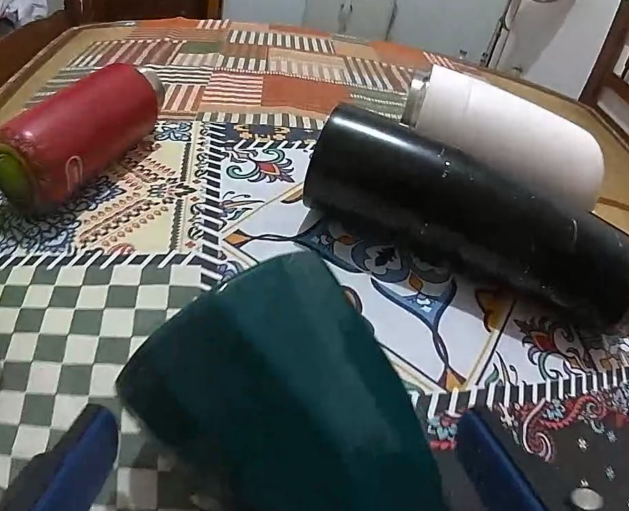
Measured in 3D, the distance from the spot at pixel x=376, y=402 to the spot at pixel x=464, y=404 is 95 mm.
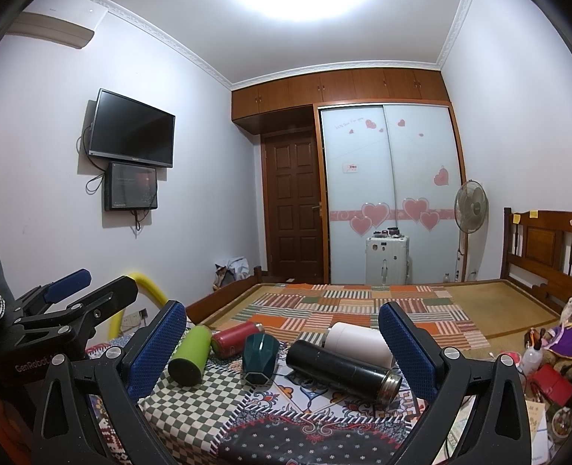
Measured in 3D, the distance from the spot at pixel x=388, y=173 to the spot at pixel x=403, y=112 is 709 mm.
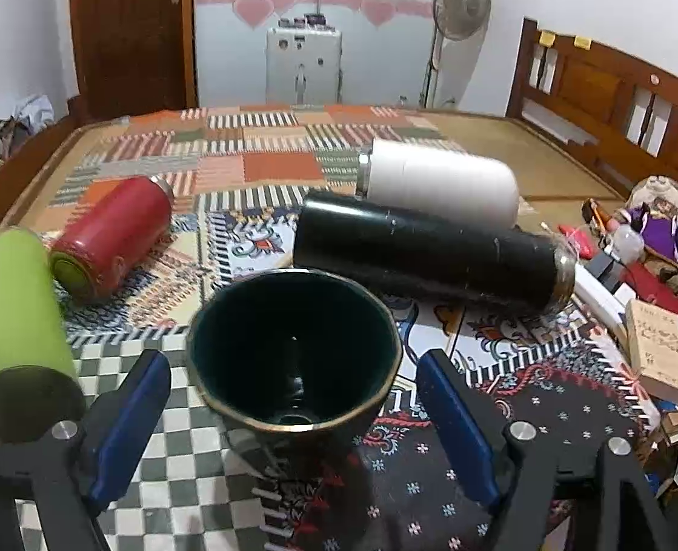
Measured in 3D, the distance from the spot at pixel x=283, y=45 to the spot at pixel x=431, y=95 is 987 mm.
